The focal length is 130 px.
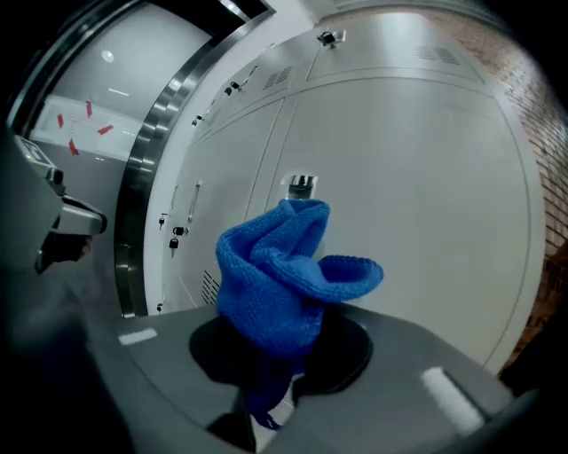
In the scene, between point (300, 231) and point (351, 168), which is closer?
point (300, 231)

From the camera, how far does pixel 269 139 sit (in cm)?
17.0

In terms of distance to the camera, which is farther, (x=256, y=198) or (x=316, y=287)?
(x=256, y=198)

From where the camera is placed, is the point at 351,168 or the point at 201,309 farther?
the point at 351,168

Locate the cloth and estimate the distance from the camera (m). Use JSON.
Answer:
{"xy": [282, 276], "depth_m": 0.054}

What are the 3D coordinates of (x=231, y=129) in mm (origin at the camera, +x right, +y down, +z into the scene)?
(-120, -215, 249)

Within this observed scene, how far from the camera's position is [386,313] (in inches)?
2.93

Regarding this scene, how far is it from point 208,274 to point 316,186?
0.23 meters

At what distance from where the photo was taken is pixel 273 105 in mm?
181

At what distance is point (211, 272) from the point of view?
0.21 m

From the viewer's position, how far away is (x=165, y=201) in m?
0.49

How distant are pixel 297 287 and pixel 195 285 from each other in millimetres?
291

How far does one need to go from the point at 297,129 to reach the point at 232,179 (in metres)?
0.13

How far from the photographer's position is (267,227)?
2.95 inches

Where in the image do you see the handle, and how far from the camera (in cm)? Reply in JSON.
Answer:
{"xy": [302, 185], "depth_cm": 12.9}

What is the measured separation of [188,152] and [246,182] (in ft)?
1.75

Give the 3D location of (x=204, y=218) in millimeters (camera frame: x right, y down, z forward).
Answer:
(-161, -16, 245)

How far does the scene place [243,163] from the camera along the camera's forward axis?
0.20 meters

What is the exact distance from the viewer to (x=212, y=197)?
23.7 cm
